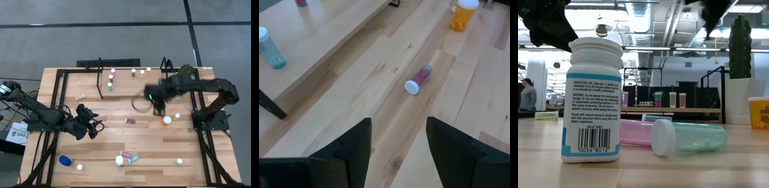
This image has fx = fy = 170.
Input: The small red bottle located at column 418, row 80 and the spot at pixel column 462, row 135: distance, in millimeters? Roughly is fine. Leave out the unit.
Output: 237
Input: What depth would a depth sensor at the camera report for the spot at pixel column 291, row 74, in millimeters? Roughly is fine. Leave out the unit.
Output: 268
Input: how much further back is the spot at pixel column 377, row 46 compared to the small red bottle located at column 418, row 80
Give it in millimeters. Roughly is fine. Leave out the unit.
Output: 70
